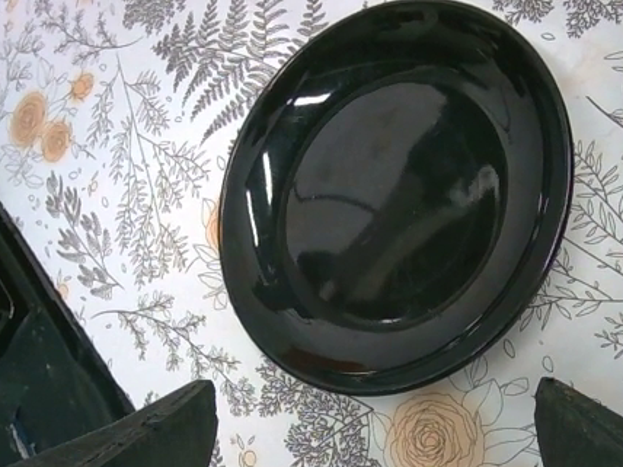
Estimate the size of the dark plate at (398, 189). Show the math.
True size ≈ 14.2 cm
Edges: (304, 380), (487, 14)
Size in pixels = sqrt((487 - 304)^2 + (380 - 14)^2) = 409 px
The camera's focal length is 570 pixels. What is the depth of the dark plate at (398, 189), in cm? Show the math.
Depth = focal length * true size / size in pixels = 570 * 14.2 / 409 = 19.8 cm
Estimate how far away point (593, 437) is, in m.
0.11
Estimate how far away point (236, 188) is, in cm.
24.4
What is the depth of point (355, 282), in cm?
22.1
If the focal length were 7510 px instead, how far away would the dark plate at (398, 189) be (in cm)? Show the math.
Depth = focal length * true size / size in pixels = 7510 * 14.2 / 409 = 260.7 cm
